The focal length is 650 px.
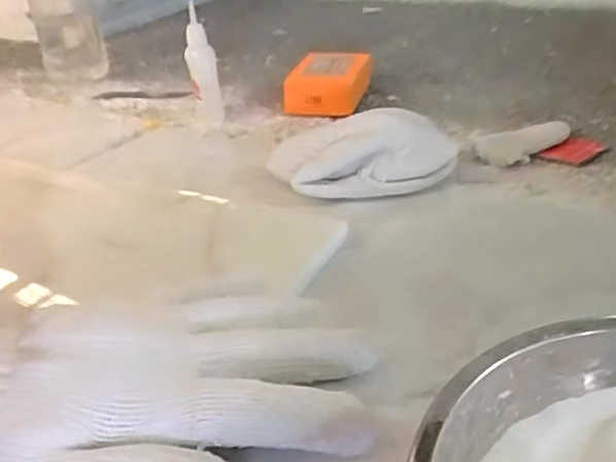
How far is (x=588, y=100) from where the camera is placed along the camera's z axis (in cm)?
53.7

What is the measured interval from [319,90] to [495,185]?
0.586 ft

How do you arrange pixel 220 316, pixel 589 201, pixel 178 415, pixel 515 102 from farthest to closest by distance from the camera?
1. pixel 515 102
2. pixel 589 201
3. pixel 220 316
4. pixel 178 415

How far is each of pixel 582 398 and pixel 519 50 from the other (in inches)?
20.89

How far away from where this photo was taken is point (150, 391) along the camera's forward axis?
0.753 ft

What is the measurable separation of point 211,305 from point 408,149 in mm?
174

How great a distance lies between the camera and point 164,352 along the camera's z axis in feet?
0.798

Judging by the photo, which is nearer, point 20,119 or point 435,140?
point 435,140

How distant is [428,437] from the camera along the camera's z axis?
0.178 m

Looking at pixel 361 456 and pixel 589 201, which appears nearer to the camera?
pixel 361 456

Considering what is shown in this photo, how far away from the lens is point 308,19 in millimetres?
840

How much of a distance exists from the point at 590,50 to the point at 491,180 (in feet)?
1.015

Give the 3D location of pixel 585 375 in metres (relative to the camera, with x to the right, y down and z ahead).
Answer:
(0.090, 0.047, 0.211)

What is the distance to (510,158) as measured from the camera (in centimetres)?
43.9

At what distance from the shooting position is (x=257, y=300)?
282mm

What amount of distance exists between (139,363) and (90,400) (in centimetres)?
2.3

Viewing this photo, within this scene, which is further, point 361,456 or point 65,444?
point 361,456

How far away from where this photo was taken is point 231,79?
2.142 ft

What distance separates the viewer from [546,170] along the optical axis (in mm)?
433

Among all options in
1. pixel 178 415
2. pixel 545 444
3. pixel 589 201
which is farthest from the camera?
pixel 589 201

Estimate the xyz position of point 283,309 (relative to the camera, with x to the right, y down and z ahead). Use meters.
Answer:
(-0.010, 0.034, 0.280)

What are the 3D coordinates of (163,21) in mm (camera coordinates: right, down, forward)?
(-209, -303, 938)

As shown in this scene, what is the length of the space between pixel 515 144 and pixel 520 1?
0.479 meters
